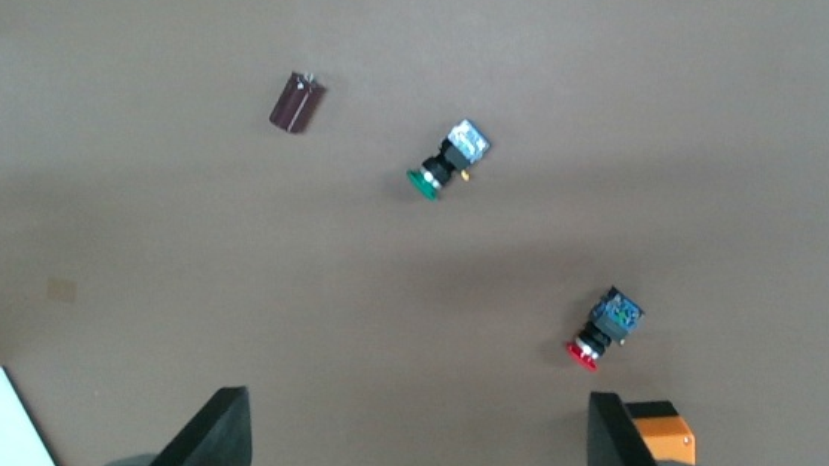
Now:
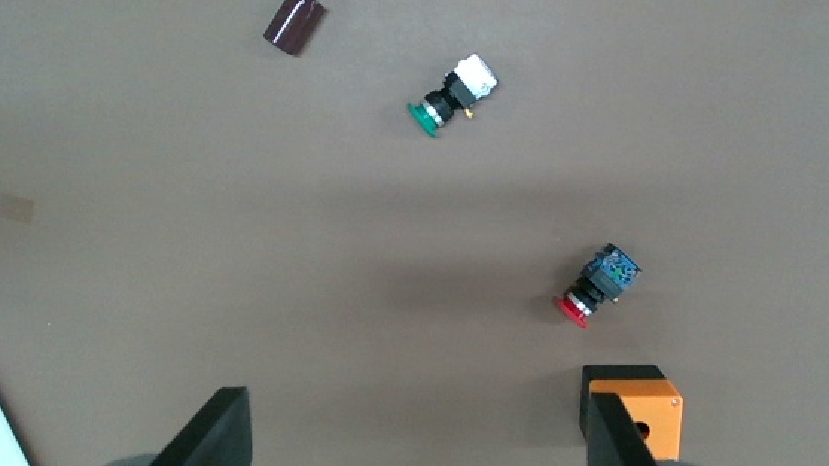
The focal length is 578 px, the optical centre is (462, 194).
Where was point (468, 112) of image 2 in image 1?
[464, 174]
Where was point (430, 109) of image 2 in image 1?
[428, 175]
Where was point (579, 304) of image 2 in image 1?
[586, 348]
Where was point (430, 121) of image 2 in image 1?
[428, 186]
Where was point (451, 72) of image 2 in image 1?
[445, 138]
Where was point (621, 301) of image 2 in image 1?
[628, 342]
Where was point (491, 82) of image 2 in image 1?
[483, 145]
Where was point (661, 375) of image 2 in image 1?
[674, 412]
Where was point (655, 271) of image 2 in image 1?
[659, 311]
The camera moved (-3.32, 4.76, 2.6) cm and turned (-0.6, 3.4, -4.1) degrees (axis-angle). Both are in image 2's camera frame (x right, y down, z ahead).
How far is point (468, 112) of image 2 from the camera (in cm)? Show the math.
In image 1: (464, 174)
Lens distortion: small
Without the rotation = (464, 174) rotated by (0.6, -3.4, 4.1) degrees = (431, 167)
Parallax in y = 167 − 112 = 55 px
Pixels from centre = 167 − 194 = -27 px
Depth = (focal length × move down − pixels from centre × move ahead) / parallax = (578 × 4.76 − (-27) × 2.6) / 55 = (2751.28 − (-70.2)) / 55 = 2821.48 / 55 = 51.3 cm
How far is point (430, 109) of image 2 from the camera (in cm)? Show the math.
In image 1: (428, 175)
Lens distortion: small
Without the rotation = (428, 175) rotated by (0.6, -3.4, 4.1) degrees = (395, 165)
Parallax in y = 165 − 109 = 56 px
Pixels from centre = 165 − 194 = -29 px
Depth = (focal length × move down − pixels from centre × move ahead) / parallax = (578 × 4.76 − (-29) × 2.6) / 56 = (2751.28 − (-75.4)) / 56 = 2826.68 / 56 = 50.5 cm
